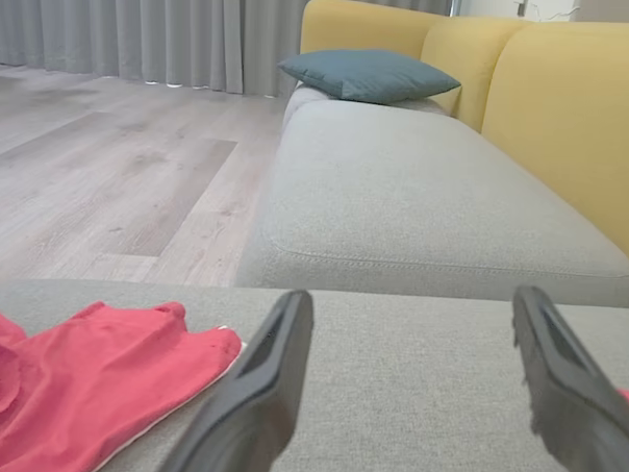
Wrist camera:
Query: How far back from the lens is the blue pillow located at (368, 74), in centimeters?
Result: That's 167.0 centimeters.
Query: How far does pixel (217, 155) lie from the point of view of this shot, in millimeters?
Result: Approximately 2203 millimeters.
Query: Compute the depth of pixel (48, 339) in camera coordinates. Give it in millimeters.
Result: Maybe 344 millimeters.
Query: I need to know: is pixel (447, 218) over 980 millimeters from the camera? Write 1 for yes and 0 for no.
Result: 0
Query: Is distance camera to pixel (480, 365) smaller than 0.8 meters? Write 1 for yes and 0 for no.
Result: 1
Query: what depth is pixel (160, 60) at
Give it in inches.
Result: It's about 144.6 inches away.
